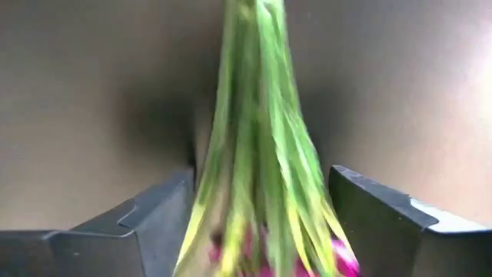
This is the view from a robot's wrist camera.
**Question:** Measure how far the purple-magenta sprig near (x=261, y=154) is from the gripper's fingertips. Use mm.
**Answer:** 15 mm

